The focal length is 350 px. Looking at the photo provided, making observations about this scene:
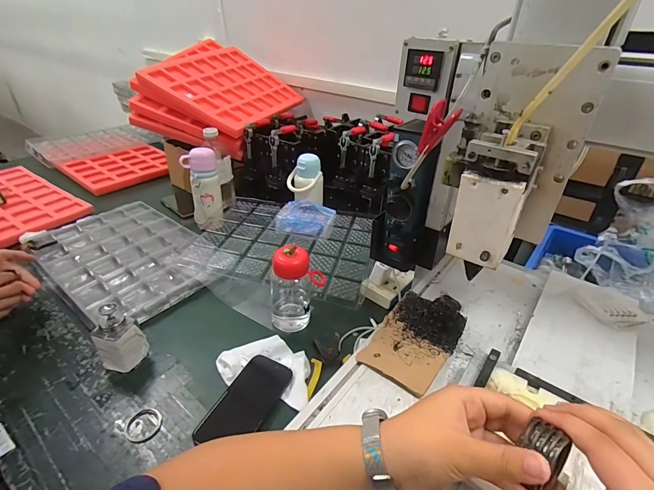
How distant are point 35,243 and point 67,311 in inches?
9.60

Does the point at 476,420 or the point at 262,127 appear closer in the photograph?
the point at 476,420

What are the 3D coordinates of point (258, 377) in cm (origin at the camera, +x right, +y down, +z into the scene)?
(-11.4, 21.9, 58.2)

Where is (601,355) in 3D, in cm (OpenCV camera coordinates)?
(34.8, 14.0, 44.7)

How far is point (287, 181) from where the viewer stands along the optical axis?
0.99 meters

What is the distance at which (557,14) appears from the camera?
33.1 cm

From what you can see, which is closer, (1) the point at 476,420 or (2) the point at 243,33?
(1) the point at 476,420

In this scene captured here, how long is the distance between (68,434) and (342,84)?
1.25 meters

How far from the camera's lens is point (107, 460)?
47.5cm

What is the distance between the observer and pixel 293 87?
1395mm

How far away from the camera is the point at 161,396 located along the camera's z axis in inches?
21.88

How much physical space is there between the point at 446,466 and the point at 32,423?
59.1cm

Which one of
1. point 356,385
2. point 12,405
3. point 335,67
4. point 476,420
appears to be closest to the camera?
point 476,420

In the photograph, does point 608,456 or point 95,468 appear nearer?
point 608,456

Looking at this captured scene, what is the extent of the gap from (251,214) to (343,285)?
0.35 meters

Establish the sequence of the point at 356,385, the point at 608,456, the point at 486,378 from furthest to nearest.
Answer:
the point at 356,385, the point at 486,378, the point at 608,456

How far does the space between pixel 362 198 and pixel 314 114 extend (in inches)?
22.25

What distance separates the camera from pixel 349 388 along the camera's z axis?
0.42 metres

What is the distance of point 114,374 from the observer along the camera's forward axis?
580 mm

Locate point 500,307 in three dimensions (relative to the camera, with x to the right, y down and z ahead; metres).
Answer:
(0.270, 0.098, 0.548)

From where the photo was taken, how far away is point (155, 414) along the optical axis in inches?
20.70

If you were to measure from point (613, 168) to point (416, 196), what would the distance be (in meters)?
0.54

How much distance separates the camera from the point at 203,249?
0.81 metres
